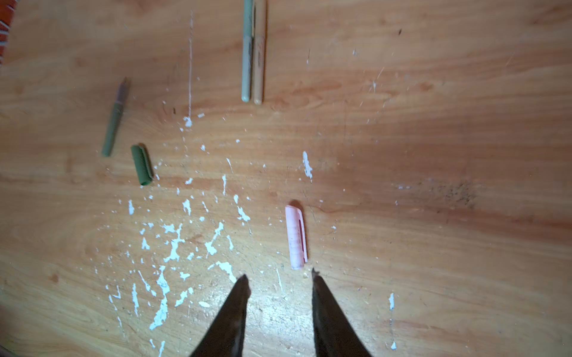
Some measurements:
Where do I need to move, side to side and up and down, to be pointing at the dark green pen at (115, 122) (metres)? No need to be exact. Reply in plain English.
Answer: Move 0.25 m to the left and 0.01 m up to align with the dark green pen at (115, 122).
vertical gripper-frame offset to the light green pen at (247, 62) (metres)? No need to be exact. Reply in plain English.
Answer: The light green pen at (247, 62) is 0.09 m up.
Along the tool's pointing axis, how far past the tip is the pale pink cap at (295, 236) (metres)? No need to be exact. Reply in plain English.
Answer: It's 0.09 m.
Checking alignment with the pale pink cap at (295, 236): does the arm go left or right? Reply in plain English.
Answer: Right.
Measured only along the gripper's pointing direction, how far away from the fingertips is the light green pen at (247, 62) (metres)? No need to be exact. Reply in plain English.
Answer: 0.22 m along the approach axis.
